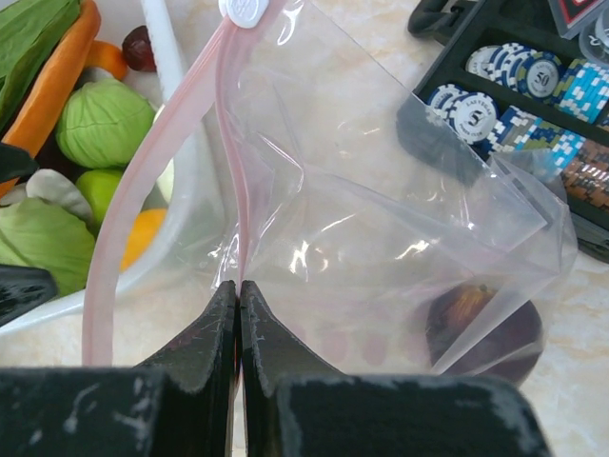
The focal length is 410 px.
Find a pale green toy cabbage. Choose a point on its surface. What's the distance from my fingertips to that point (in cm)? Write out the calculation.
Where the fingertips would meet: pixel (239, 288), depth ≈ 14.9 cm
Pale green toy cabbage: pixel (108, 114), depth ≈ 38.9 cm
Ahead = object depth - fingertip depth = 38.9 - 14.9 = 24.0 cm
Right of the fingertips ≈ -13.0 cm
Down from the fingertips ≈ -13.1 cm
Straight-line distance = √(ahead² + right² + down²) = √(24.0² + (-13.0)² + (-13.1)²) = 30.3 cm
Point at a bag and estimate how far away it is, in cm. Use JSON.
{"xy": [400, 251], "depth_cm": 36.2}
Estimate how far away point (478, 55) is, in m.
0.340
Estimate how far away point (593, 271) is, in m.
0.320
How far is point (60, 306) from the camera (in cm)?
29.5
